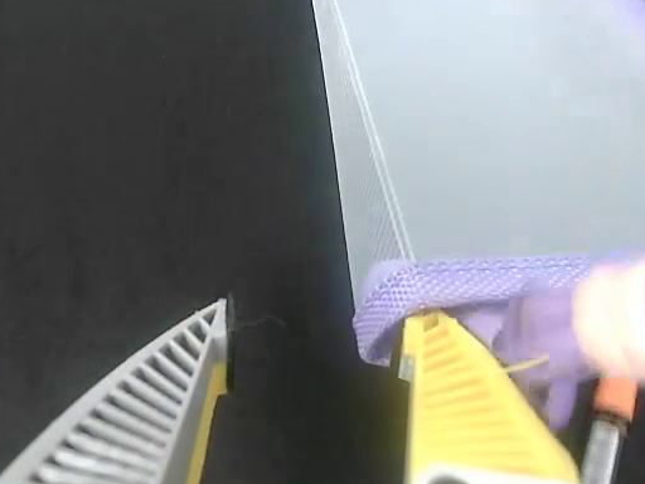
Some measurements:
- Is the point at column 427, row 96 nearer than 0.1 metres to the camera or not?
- no
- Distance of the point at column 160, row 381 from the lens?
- 0.10 metres
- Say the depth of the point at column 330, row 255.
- 0.22 metres
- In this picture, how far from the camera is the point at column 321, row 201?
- 0.23 metres
